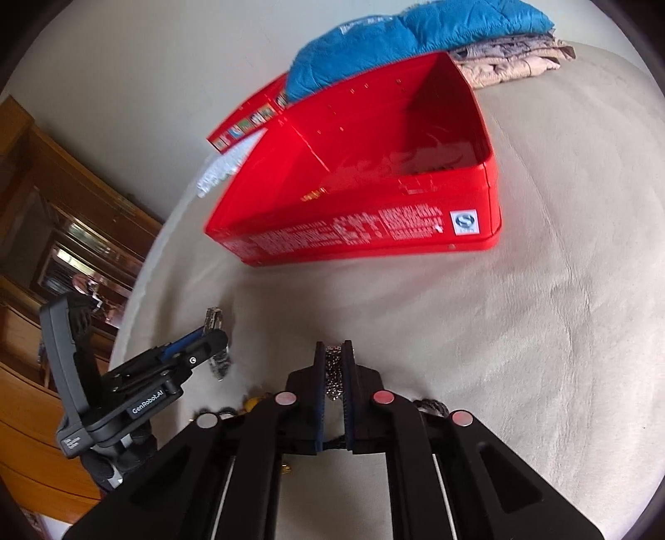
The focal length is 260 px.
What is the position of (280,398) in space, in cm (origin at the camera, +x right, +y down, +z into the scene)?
(-1.7, 3.8, 7.7)

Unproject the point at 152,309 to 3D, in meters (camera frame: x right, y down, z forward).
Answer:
(-0.352, 0.052, 0.410)

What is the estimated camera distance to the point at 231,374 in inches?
8.27

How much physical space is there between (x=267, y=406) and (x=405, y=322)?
10.3cm

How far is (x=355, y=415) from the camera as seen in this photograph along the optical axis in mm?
73

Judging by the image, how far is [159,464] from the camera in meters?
0.043

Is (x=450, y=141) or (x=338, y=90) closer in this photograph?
(x=450, y=141)

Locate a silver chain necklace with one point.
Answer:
(333, 370)

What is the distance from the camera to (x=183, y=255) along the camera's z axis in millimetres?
424

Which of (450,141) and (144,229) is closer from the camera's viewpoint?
(450,141)

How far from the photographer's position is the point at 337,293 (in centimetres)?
18.9

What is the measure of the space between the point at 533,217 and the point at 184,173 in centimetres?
127.3

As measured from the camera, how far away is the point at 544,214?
123mm

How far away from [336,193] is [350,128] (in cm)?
23.9

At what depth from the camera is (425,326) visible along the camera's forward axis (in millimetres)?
142

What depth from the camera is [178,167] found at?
3.073 ft

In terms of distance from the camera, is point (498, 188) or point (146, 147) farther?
point (146, 147)

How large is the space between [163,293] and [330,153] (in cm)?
37.9
